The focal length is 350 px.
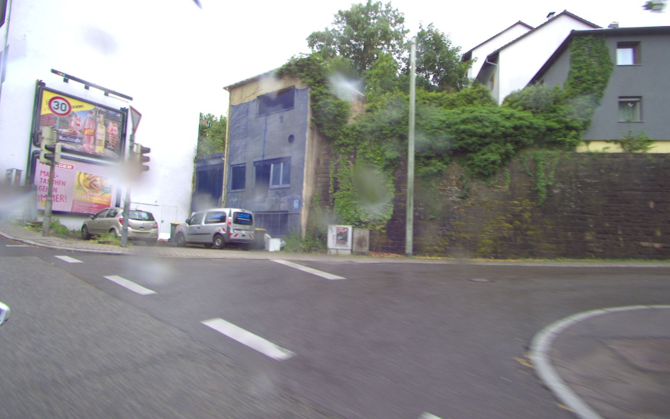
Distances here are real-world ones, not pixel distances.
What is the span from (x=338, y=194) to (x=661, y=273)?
42.4 ft

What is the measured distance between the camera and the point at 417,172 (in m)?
18.1

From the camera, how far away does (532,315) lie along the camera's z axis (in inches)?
233

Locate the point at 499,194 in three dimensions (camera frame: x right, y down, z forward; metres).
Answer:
(8.10, -0.71, 17.16)

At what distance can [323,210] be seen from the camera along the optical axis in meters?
18.1

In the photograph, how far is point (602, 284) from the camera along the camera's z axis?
27.8ft

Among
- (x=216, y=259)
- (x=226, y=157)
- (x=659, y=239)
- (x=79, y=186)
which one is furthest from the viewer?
(x=226, y=157)

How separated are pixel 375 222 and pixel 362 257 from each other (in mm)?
2373

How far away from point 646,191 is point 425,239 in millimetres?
10425

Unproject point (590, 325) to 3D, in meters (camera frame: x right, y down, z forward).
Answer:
(3.83, 1.67, 5.15)

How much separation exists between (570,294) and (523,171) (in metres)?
11.3

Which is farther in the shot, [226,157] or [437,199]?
[226,157]

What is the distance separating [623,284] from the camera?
8381 millimetres

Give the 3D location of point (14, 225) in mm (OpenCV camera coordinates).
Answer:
(-11682, 564, 12871)

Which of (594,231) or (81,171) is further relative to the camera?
(81,171)

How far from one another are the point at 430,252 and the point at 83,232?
1578 centimetres

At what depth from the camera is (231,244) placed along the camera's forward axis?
1578cm

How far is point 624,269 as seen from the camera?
12.9 m

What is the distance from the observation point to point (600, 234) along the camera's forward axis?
52.6 feet

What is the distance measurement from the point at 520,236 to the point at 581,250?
2.66 meters

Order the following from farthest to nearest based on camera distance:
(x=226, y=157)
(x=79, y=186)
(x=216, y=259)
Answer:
(x=226, y=157), (x=79, y=186), (x=216, y=259)

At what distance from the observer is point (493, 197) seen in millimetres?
17177

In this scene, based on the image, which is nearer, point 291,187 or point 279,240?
point 279,240
